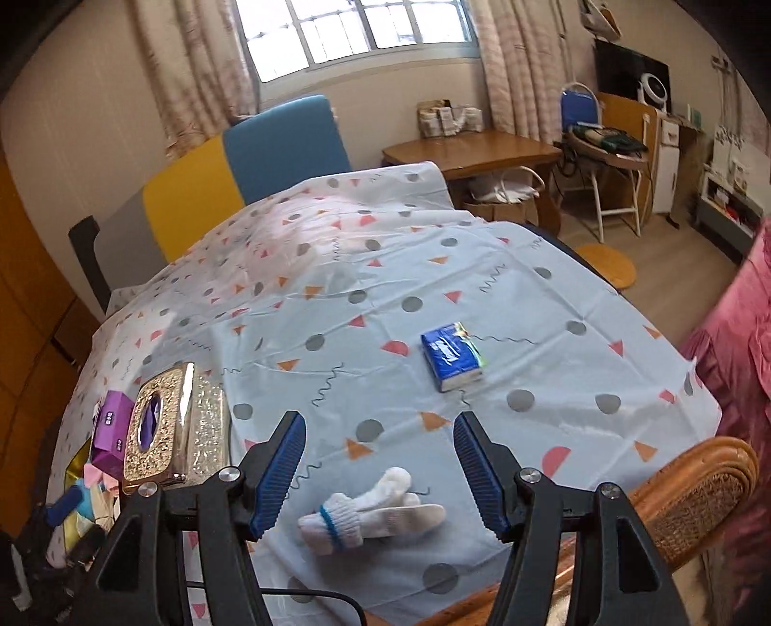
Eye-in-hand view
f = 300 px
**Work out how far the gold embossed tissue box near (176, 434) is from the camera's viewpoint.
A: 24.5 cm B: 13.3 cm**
A

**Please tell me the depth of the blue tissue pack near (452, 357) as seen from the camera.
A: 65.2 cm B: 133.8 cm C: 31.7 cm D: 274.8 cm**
C

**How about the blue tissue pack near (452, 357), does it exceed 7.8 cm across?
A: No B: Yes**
A

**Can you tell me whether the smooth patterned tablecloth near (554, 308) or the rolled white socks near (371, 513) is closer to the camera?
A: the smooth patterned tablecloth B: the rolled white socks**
B

